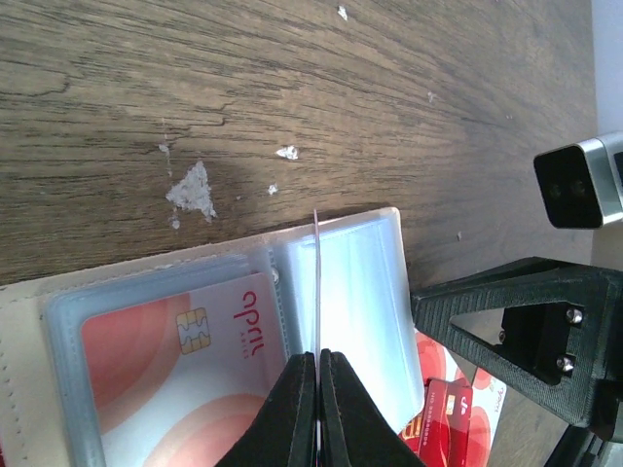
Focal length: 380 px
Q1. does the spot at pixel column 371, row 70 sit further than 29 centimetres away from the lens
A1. No.

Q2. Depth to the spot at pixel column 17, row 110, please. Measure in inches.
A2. Approx. 3.5 inches.

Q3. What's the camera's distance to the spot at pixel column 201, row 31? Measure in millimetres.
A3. Approx. 122 millimetres.

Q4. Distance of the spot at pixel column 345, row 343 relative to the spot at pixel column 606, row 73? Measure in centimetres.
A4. Approx. 64.0 centimetres.

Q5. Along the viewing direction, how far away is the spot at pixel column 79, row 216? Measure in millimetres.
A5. Approx. 97 millimetres.

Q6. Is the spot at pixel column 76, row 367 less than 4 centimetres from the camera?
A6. No.

